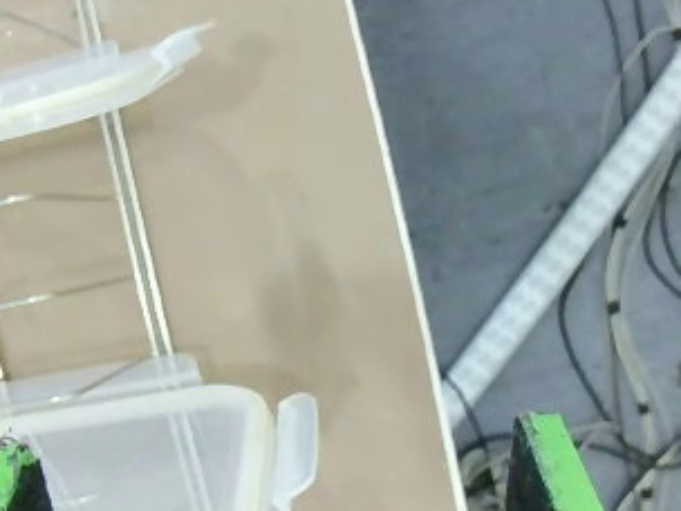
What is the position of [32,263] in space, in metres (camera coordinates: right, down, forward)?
(-0.152, 0.003, 0.384)

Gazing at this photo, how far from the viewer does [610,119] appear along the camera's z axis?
4.047ft

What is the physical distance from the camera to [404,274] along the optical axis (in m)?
0.375

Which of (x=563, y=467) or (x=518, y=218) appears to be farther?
(x=518, y=218)

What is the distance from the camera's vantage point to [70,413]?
0.353 m

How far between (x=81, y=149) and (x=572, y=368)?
1043 mm

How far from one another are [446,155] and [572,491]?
1172mm

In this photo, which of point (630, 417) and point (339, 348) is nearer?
point (339, 348)

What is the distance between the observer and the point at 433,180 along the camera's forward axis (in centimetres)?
126.7

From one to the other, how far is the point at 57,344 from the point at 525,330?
38.56 inches

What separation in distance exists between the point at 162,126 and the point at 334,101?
0.269 ft

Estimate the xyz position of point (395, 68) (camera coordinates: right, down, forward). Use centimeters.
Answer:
(8.7, -29.2, 125.4)

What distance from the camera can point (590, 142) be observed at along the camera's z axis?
4.065 ft

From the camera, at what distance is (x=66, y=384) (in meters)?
0.386

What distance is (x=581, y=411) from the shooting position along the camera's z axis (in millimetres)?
1270

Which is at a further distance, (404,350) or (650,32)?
(650,32)

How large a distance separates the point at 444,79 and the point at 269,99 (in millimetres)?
920

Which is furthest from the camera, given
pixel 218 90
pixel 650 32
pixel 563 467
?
pixel 650 32

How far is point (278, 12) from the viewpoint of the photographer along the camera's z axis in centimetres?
37.1

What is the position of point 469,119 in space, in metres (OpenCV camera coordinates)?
(0.201, -0.211, 1.252)

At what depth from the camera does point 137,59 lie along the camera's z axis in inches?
9.75

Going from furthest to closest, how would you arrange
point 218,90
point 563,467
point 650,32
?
point 650,32 → point 218,90 → point 563,467

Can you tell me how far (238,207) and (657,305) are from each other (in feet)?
3.403
